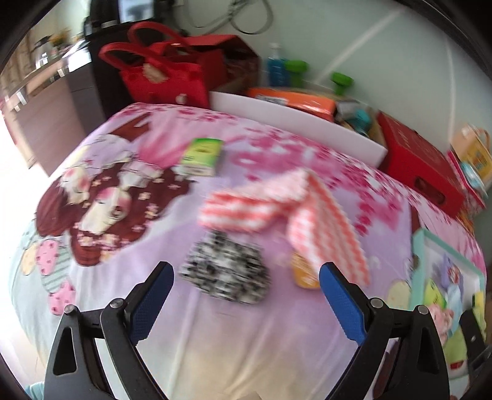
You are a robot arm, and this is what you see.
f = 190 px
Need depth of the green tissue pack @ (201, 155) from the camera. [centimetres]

Approximately 25 centimetres.

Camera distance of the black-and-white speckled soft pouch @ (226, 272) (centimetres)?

The black-and-white speckled soft pouch @ (226, 272) sits about 15 centimetres away.

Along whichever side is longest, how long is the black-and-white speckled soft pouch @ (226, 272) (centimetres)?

Somewhere around 8 centimetres.

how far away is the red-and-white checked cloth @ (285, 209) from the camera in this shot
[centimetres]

It's about 20 centimetres away.

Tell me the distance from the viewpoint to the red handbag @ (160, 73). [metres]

It's about 0.33 metres away.

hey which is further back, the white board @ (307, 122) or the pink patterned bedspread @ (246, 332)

The farther one is the white board.

